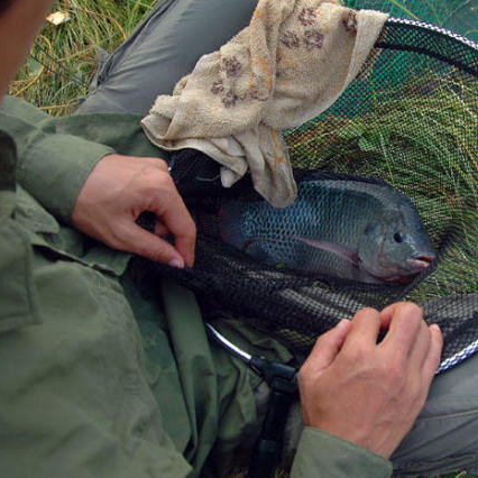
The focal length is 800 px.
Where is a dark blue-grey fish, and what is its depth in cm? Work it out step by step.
Position in the image: (334, 230)
Endpoints: (220, 219), (429, 239)
Size in pixels = √((429 - 220)² + (239 - 219)²) = 210 px
True size ≈ 26.5 cm
Depth = focal length × true size / size in pixels = 800 × 26.5 / 210 = 101.0 cm
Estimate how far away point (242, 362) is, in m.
0.808
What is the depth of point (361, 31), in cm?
86.7
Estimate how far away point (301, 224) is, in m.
1.010
